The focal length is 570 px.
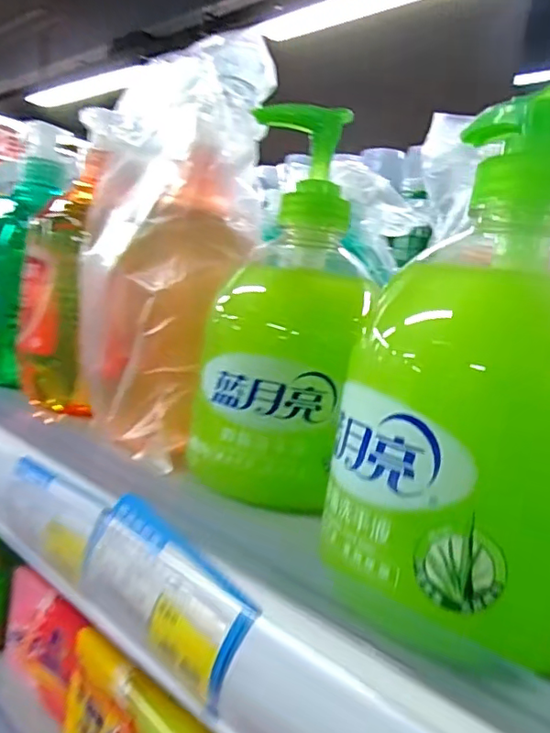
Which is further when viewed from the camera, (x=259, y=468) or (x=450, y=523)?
(x=259, y=468)

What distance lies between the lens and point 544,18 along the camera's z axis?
1672mm

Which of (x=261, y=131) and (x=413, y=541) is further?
(x=261, y=131)

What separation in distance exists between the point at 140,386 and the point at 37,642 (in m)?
0.231

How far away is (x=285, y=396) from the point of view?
213 millimetres

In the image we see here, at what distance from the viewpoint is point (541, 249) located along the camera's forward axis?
0.521ft

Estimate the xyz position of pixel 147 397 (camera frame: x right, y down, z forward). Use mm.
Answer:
(-59, 14, 261)

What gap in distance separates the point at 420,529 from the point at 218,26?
2.269 meters

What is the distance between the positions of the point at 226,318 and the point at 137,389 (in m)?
0.061

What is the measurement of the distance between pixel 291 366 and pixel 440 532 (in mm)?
96

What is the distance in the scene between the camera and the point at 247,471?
215 millimetres

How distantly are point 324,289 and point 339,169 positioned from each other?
16.2 centimetres

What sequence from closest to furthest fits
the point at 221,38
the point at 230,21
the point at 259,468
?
the point at 259,468
the point at 221,38
the point at 230,21

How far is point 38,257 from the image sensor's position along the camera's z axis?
0.313 m

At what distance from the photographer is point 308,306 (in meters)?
0.233

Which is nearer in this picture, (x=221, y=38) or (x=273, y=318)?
(x=273, y=318)

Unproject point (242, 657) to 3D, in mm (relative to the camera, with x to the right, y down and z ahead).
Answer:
(-9, 80, 155)

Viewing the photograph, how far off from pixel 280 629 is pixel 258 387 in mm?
89

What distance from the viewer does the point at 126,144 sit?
26.9 cm

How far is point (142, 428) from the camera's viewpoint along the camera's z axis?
0.861ft

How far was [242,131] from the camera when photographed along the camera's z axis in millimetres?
265

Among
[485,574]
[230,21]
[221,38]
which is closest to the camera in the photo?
[485,574]

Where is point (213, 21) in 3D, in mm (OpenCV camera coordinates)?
(-221, -1234, 2025)
